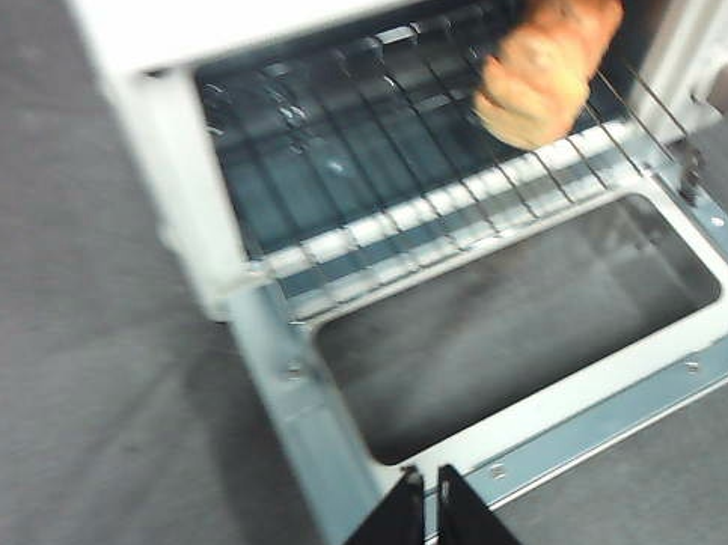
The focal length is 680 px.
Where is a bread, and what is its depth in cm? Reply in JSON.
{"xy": [532, 95], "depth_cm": 35.1}
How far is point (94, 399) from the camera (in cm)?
37.8
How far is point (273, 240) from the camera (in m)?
0.387
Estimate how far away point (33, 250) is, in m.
0.421
